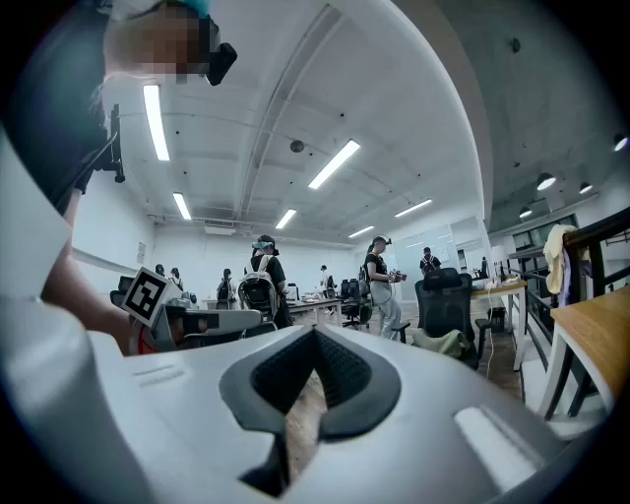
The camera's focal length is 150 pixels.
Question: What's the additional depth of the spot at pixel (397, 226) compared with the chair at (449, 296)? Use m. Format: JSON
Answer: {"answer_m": 4.44}

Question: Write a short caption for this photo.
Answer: People working in a bright white room

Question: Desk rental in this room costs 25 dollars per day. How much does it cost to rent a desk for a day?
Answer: 25 dollars

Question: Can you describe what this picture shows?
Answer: A wide fisheye view over an empty gripper shows a bright white room with long ceiling lights, several people standing, desks, and black office chairs.

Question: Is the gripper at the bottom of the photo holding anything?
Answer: No, it's empty.

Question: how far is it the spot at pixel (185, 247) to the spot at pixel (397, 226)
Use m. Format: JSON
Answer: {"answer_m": 7.58}

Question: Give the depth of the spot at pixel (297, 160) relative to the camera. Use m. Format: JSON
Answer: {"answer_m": 3.00}

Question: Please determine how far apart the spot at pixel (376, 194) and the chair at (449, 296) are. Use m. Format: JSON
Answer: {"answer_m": 4.37}

